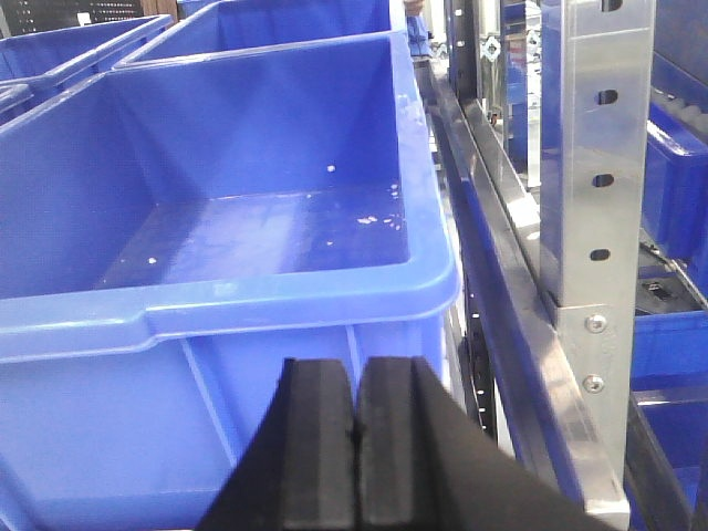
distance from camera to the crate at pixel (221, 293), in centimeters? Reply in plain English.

The camera is separated from the crate at pixel (221, 293) by 20.4 cm.

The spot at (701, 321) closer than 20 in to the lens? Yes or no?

no

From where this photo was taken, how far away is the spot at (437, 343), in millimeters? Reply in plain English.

Relative to the camera, the spot at (437, 343) sits at a depth of 225 mm.

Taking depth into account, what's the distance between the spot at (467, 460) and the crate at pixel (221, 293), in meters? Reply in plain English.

Going straight from the spot at (467, 460) to the crate at pixel (221, 293) covers 0.143 m.

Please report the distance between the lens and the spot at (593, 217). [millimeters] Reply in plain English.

From where the picture was taken, the spot at (593, 217) is about 338 mm away.

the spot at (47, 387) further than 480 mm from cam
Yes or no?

no

